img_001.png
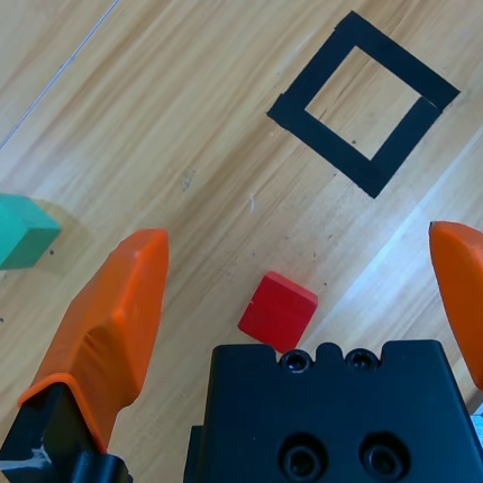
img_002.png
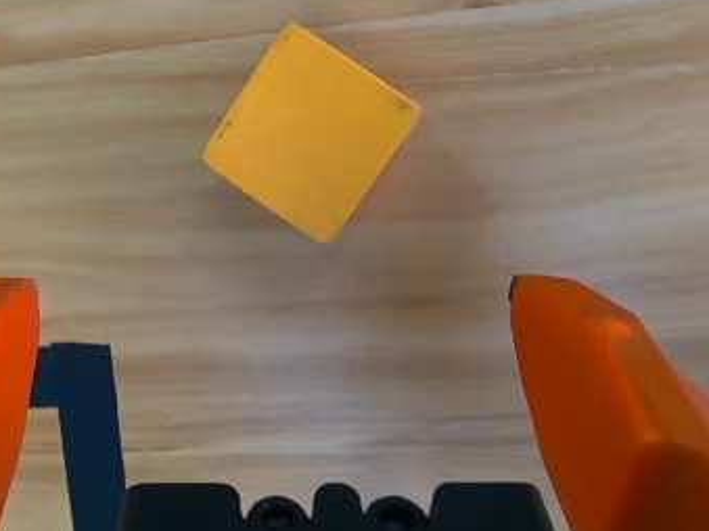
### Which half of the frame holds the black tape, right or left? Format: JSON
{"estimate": "left"}

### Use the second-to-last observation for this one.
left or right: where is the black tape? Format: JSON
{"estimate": "right"}

